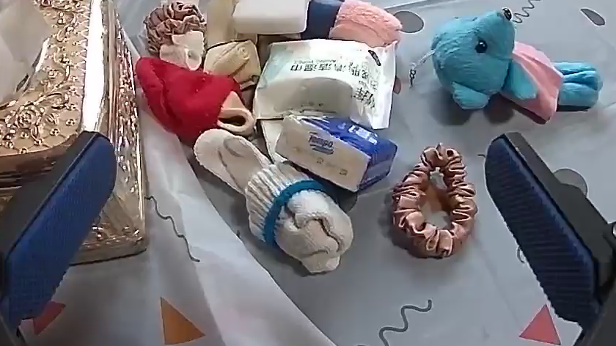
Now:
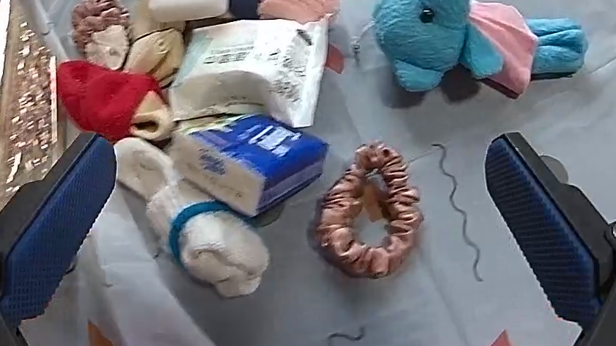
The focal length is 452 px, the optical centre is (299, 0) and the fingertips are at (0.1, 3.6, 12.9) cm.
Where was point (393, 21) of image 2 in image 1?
[453, 50]
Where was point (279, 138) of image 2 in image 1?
[366, 133]
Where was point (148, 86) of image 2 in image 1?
[231, 87]
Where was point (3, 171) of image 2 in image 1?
[113, 140]
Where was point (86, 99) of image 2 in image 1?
[169, 92]
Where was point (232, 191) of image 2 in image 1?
[337, 170]
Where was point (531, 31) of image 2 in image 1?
[558, 70]
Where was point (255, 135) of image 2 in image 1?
[349, 128]
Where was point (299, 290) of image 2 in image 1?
[374, 268]
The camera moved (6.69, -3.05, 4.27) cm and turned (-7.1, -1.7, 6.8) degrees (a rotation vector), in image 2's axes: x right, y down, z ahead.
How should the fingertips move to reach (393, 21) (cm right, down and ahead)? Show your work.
Same point in image 1: (453, 50)
Lens distortion: too large to triangulate
Estimated depth ≈ 27.6 cm
Right of the camera ≈ 5.9 cm
Down from the camera ≈ 1.3 cm
From the fingertips = (right, down, depth) − fingertips = (5.9, 1.3, 27.6) − (0.1, 3.6, 12.9) = (5.8, -2.3, 14.7) cm
Between the fingers? no
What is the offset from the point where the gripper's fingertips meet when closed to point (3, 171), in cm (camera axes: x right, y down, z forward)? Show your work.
Same point in image 1: (113, 140)
Lens distortion: too large to triangulate
Estimated depth ≈ 17.8 cm
Right of the camera ≈ -14.8 cm
Down from the camera ≈ 8.5 cm
From the fingertips = (right, down, depth) − fingertips = (-14.8, 8.5, 17.8) − (0.1, 3.6, 12.9) = (-14.9, 4.9, 4.9) cm
Between the fingers? no
